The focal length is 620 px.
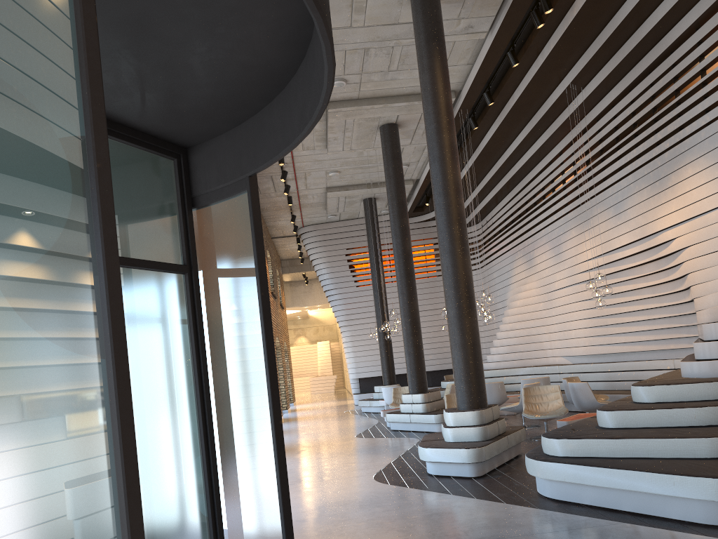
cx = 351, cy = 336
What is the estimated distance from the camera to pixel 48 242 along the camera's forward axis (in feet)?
3.03

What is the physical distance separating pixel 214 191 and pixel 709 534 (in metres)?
3.95

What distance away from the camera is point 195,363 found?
3382 mm

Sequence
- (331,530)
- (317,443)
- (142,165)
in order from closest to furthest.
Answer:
(142,165), (331,530), (317,443)

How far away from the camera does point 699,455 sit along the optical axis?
192 inches

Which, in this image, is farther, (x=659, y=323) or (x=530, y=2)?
(x=659, y=323)

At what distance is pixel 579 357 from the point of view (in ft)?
42.0

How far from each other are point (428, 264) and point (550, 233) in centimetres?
699

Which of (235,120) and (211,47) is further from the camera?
(235,120)

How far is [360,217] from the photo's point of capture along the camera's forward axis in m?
20.3

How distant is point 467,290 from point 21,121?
690cm

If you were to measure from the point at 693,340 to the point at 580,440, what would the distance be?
5807 mm

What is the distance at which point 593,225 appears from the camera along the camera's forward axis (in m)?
11.3

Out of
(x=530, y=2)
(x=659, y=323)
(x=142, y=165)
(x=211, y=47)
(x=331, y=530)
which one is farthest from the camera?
(x=659, y=323)

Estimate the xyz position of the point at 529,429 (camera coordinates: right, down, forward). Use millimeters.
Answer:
(2992, 1564, 10437)

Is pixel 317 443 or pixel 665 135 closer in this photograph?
pixel 665 135

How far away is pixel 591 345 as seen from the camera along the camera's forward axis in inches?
517

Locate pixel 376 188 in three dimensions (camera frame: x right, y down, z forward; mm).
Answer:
(653, -3963, 16567)

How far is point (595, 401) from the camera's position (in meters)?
9.43

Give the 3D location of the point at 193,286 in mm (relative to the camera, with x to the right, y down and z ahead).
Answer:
(-879, -275, 3423)

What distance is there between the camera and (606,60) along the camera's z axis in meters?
9.41

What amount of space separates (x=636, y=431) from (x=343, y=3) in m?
6.24

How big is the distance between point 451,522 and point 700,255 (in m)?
5.56
